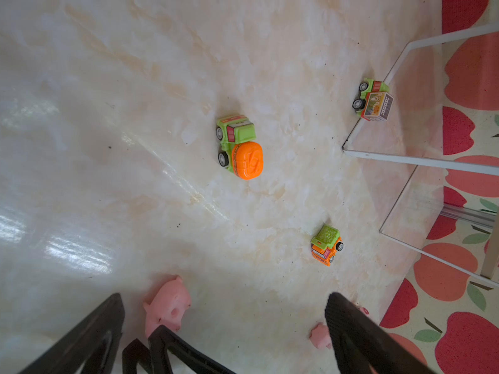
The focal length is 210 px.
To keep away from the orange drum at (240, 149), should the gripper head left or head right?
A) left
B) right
A
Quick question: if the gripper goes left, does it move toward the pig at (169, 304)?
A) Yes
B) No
A
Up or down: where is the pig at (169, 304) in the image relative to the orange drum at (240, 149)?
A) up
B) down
B
